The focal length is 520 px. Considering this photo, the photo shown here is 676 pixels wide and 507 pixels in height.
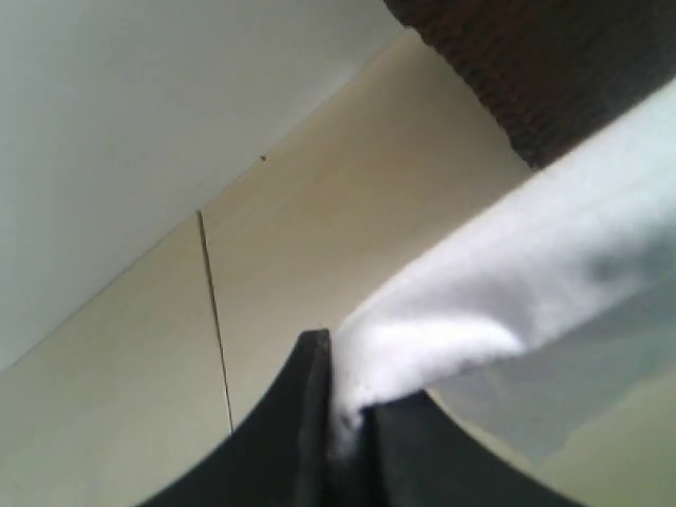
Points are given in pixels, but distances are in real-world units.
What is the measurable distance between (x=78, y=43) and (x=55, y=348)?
0.51 meters

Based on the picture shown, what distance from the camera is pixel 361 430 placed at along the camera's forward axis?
0.08 meters

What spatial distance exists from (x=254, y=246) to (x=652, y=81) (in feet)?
1.40

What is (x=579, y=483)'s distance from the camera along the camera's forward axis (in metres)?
0.34

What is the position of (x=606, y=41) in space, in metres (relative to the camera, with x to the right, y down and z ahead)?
(0.164, -0.114, 0.318)

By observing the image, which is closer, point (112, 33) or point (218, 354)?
point (112, 33)

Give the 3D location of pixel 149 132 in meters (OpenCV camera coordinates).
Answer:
(-0.212, -0.110, 0.592)

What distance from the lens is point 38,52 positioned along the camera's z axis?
487 millimetres

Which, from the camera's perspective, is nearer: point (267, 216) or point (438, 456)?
point (438, 456)

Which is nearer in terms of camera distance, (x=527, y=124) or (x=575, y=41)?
(x=575, y=41)

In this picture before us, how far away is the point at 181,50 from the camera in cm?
52.8

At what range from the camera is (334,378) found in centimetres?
9.5

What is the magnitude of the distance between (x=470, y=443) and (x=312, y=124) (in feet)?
1.95

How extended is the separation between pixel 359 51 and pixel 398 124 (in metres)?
0.11

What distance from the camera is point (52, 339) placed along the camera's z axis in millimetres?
819

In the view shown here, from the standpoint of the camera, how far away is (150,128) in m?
0.59

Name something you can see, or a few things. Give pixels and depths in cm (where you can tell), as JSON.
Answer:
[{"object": "white T-shirt", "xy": [506, 284]}, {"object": "dark wicker basket", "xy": [540, 63], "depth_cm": 32.3}]

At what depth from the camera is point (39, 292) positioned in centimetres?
74.2
